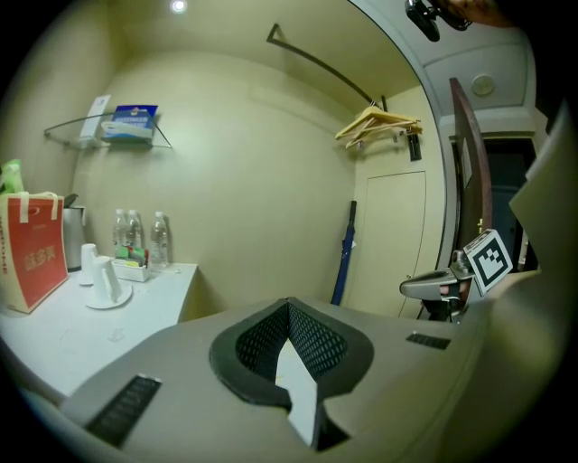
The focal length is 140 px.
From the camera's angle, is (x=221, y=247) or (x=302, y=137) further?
(x=302, y=137)

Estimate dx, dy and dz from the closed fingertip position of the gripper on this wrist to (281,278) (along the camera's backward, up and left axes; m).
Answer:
(-0.605, -0.213, 0.043)

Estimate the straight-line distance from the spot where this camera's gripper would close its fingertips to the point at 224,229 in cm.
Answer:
53.5

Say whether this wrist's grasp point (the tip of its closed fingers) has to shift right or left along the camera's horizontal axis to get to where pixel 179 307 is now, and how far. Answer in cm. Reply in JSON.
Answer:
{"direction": "left", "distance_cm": 27.6}

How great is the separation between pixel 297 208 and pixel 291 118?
514 millimetres

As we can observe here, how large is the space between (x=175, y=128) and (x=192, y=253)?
21.71 inches

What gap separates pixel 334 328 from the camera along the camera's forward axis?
6.0 centimetres

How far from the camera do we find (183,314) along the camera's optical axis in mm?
259

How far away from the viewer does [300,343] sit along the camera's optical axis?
81mm

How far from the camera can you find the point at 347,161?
2.779 feet

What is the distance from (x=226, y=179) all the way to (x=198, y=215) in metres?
0.193

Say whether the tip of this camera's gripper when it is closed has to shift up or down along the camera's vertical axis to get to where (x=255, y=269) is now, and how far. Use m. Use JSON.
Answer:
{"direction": "down", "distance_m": 0.143}

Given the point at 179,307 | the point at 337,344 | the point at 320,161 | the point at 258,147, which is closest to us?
the point at 337,344

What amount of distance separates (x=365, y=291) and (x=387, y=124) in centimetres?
101.4

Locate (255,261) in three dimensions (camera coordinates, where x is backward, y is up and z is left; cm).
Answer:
(-64.0, -15.4, 15.8)

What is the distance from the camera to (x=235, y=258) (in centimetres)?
59.5

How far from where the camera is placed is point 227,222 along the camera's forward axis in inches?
22.17

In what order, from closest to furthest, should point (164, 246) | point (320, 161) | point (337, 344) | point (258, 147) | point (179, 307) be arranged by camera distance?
point (337, 344)
point (179, 307)
point (164, 246)
point (258, 147)
point (320, 161)

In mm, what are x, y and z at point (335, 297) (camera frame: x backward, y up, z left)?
(-841, -455, -322)

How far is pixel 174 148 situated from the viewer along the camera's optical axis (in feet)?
1.382

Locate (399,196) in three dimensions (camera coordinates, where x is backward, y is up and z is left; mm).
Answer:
(-638, 189, -636)

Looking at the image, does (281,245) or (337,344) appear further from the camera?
(281,245)

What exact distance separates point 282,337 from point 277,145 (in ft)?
2.420

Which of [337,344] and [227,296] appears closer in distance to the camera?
[337,344]

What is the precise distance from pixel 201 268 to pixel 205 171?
41.7 cm

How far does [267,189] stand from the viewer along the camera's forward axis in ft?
2.060

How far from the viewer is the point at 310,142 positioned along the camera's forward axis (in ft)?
2.304
